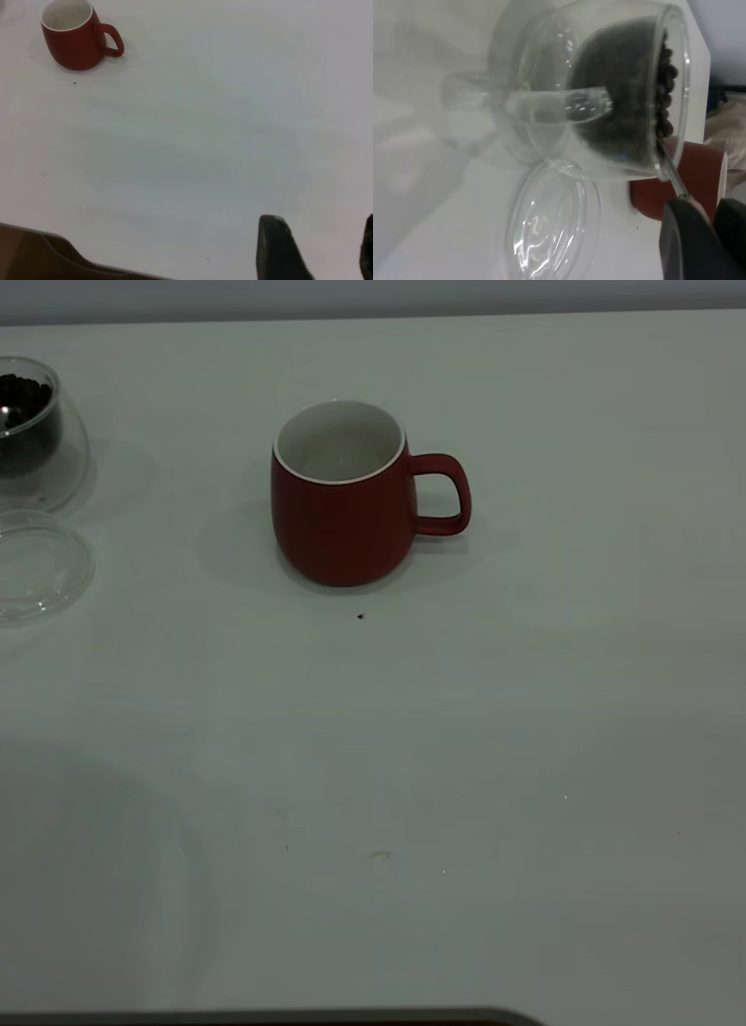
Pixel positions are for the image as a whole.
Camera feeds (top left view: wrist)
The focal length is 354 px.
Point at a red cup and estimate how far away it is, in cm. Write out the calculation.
Location: (74, 34)
Edge pixels: (47, 44), (101, 23)
Size in the image = √((101 - 47)² + (44 - 23)²) = 58 px
Actual size ≈ 9.0 cm
Depth = focal length · actual size / size in the image = 354 · 9.0 / 58 = 54.9 cm
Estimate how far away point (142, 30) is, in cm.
63.9
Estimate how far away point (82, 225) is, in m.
0.47
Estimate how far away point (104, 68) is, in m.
0.60
